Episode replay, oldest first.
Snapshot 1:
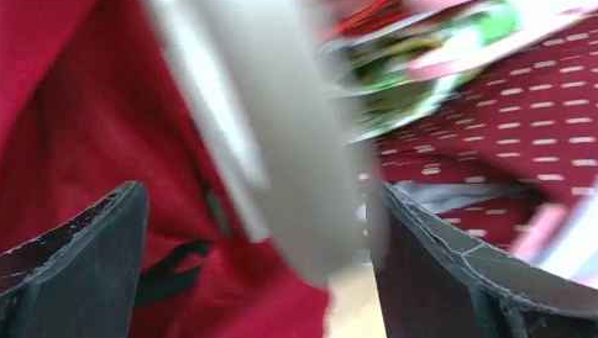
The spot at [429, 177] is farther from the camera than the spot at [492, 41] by 3.7 centimeters.
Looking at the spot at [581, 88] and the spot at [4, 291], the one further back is the spot at [581, 88].
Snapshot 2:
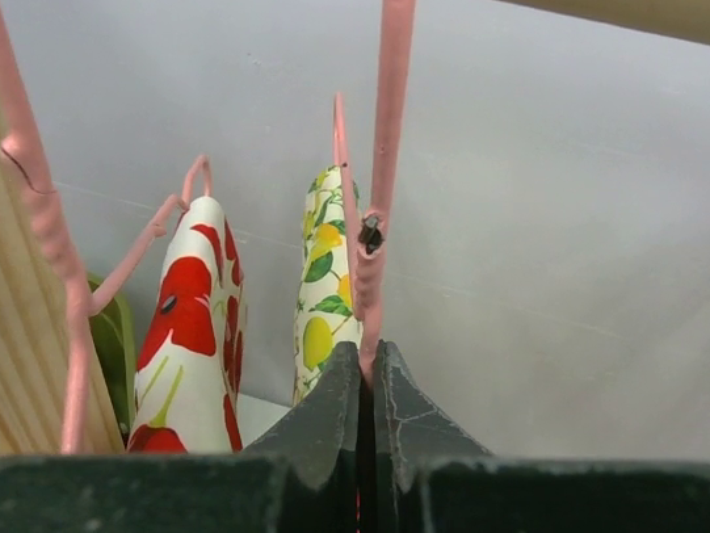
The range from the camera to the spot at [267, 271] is 52.5 centimeters.
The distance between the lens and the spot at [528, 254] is 44.3 centimeters.
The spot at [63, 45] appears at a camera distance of 41.9 centimeters.
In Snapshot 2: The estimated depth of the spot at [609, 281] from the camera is 44.1 centimeters.
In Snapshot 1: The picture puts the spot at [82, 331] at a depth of 9.2 centimeters.
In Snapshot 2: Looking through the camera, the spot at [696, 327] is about 45.0 centimeters away.
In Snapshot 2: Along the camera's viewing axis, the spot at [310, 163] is 43.9 centimeters out.
